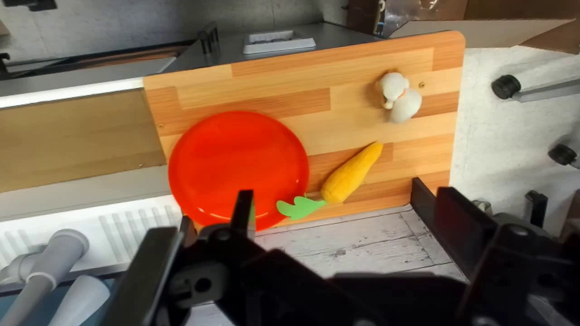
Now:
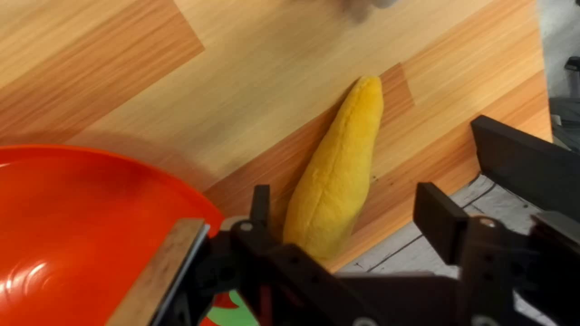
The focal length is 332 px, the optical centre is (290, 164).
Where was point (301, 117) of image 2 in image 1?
[349, 145]
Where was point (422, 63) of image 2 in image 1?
[401, 146]
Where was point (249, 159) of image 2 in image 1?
[323, 152]
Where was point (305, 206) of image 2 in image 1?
[337, 177]
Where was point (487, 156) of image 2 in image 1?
[414, 196]
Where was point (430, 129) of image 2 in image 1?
[395, 173]
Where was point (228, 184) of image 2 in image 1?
[311, 158]
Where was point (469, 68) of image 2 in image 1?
[419, 156]
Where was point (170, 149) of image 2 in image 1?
[300, 136]
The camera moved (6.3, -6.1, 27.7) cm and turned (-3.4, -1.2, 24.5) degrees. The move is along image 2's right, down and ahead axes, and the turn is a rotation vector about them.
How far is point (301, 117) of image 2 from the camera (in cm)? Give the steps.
In image 1: (349, 145)
Lens distortion: small
Without the rotation = (349, 145) rotated by (3.4, 1.2, -24.5) degrees = (339, 101)
Disparity in x = 339 - 301 = 38 px
Pixels from centre = 339 - 290 = 49 px
Depth = (focal length × move right - pixels from centre × move ahead) / disparity = (332 × 6.3 - 49 × 27.7) / 38 = (2091.6 - 1357.3) / 38 = 734.3 / 38 = 19.3 cm
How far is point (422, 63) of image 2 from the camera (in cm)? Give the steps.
In image 1: (401, 146)
Lens distortion: small
Without the rotation = (401, 146) rotated by (3.4, 1.2, -24.5) degrees = (388, 80)
Disparity in x = 388 - 422 = -34 px
Pixels from centre = 388 - 290 = 98 px
Depth = (focal length × move right - pixels from centre × move ahead) / disparity = (332 × 6.3 - 98 × 27.7) / (-34) = (2091.6 - 2714.6) / (-34) = -623 / (-34) = 18.3 cm
